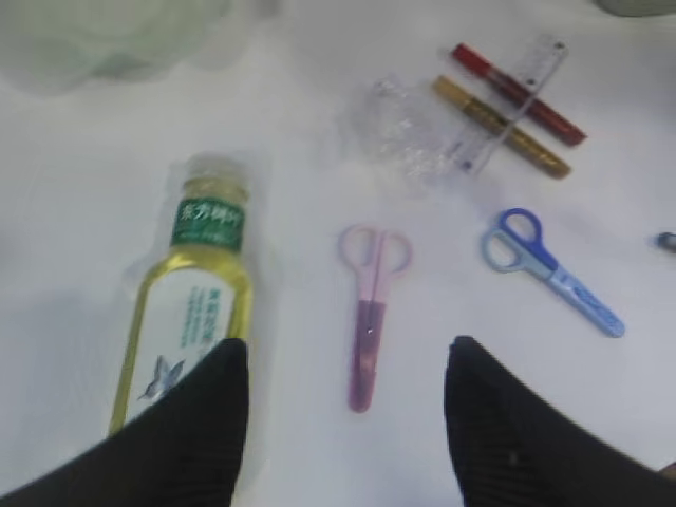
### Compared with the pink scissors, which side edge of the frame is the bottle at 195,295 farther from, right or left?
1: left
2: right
2

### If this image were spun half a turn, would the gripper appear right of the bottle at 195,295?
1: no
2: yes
1

